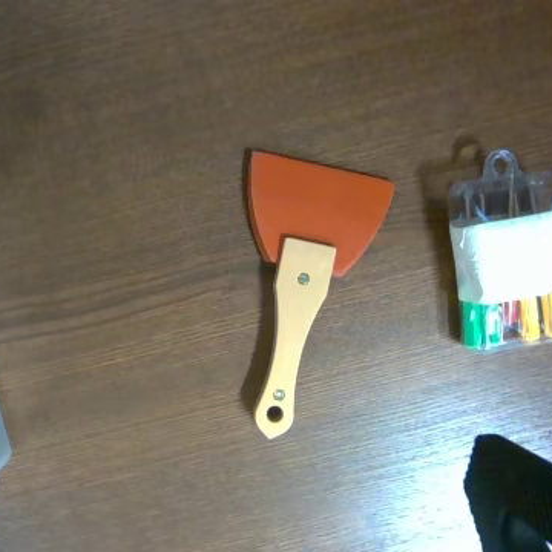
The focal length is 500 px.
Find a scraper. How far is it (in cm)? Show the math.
Location: (301, 299)
Opposite edges: (262, 432), (323, 166)
Span in pixels = √((323 − 262)² + (432 − 166)²) = 273 px
Real span ≈ 17.9 cm
Depth = focal length × real span ÷ span in pixels = 500 × 17.9 ÷ 273 = 32.8 cm
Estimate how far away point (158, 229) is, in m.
0.34
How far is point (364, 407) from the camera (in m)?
0.34
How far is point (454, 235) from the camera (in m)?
0.32
